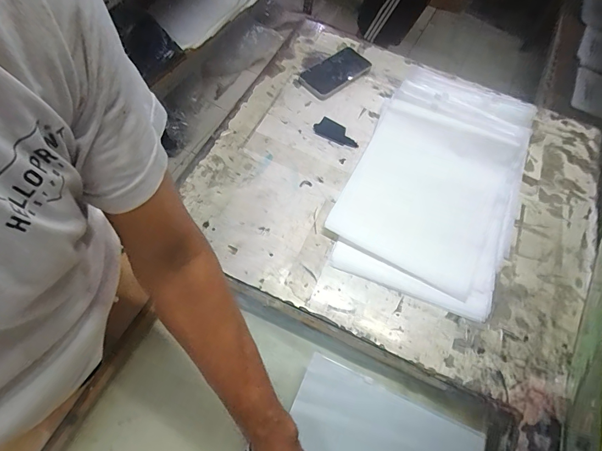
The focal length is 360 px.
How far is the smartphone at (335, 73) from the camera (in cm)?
78.8
